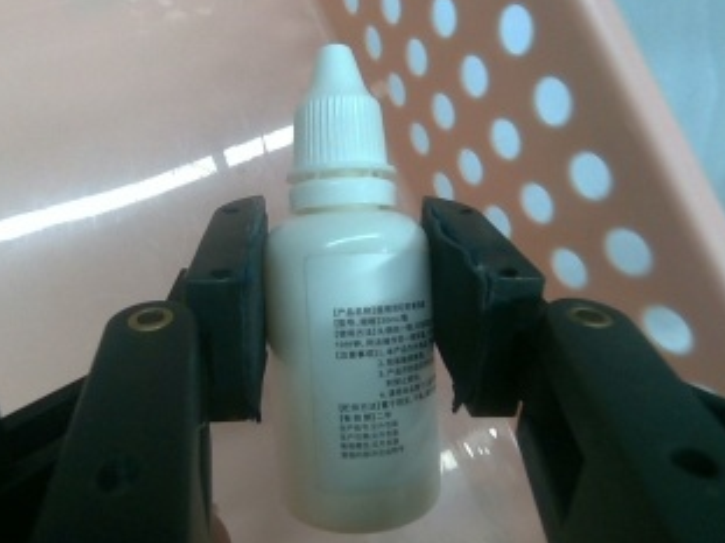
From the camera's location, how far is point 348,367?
83mm

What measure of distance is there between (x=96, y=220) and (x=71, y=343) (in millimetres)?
35

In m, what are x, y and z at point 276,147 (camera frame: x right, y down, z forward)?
(-0.026, -0.037, 0.152)

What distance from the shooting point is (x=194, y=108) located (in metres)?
0.148

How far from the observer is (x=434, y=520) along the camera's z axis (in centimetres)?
14.7

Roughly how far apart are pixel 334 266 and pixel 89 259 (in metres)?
0.092

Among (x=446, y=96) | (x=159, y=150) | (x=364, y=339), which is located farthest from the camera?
(x=159, y=150)

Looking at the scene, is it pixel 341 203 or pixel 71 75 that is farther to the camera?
pixel 71 75

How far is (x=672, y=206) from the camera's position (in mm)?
84

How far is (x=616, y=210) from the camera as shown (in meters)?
0.094

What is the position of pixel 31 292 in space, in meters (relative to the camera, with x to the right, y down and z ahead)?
(-0.091, 0.006, 0.131)

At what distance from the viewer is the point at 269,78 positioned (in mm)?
154

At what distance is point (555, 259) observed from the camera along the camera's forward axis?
0.369 ft

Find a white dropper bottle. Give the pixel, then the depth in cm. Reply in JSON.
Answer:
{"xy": [353, 343], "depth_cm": 8.2}

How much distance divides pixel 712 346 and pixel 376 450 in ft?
0.190

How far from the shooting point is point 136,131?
143 millimetres
